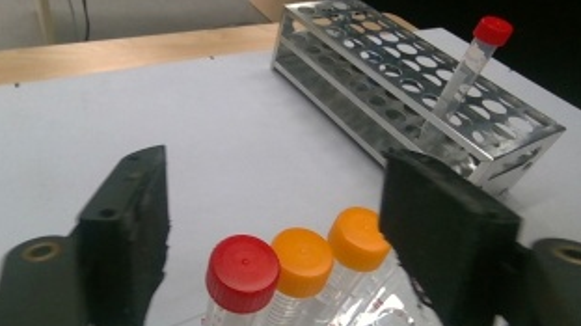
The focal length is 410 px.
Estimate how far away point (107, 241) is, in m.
0.07
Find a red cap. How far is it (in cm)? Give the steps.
Pixel: (241, 278)
Endpoints: (243, 235), (243, 313)
Size in pixels = 313 - 235 = 78 px
True size ~ 2.2 cm
Distance = focal length * true size / size in pixels = 410 * 2.2 / 78 = 11.6 cm
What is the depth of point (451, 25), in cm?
125.9
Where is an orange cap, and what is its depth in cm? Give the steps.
Pixel: (302, 248)
Endpoints: (299, 228), (308, 297)
Size in pixels = sqrt((308 - 299)**2 + (297 - 228)**2) = 70 px
True size ~ 2.2 cm
Distance = focal length * true size / size in pixels = 410 * 2.2 / 70 = 12.9 cm
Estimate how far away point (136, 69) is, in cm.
41.4
